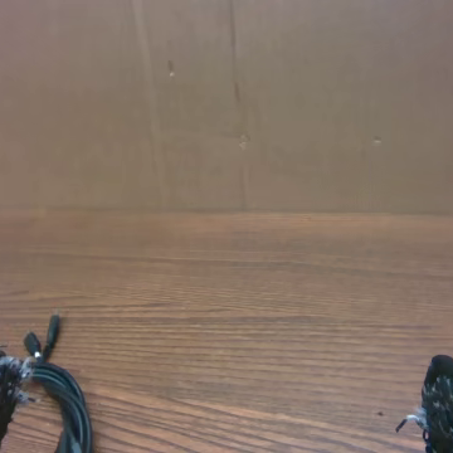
The gripper should point straight at the coil seen at (68, 393). How far must it move in each in-plane direction (inches)? Reply in plain English.
Answer:
The lateral and vertical move bringing the gripper in line with the coil seen at (68, 393) is 4.9 in to the left and 7.2 in down.
Find the depth of the coil seen at (68, 393). I need it in inches. Reply in plain English.
Answer:
The distance between the lens and the coil seen at (68, 393) is 12.6 in.
